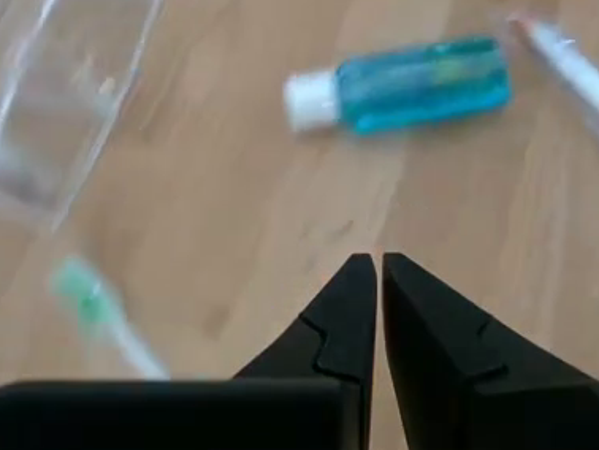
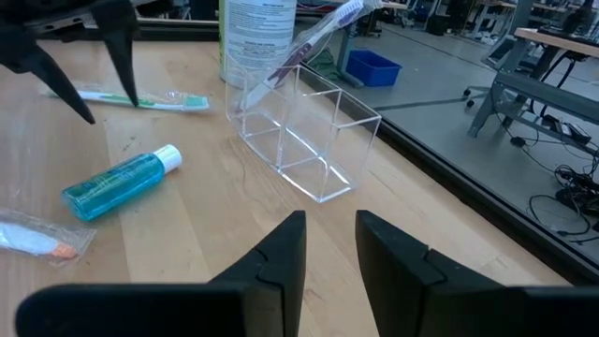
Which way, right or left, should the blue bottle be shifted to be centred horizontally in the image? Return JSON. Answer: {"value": "right"}
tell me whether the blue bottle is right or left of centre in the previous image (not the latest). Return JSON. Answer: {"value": "right"}
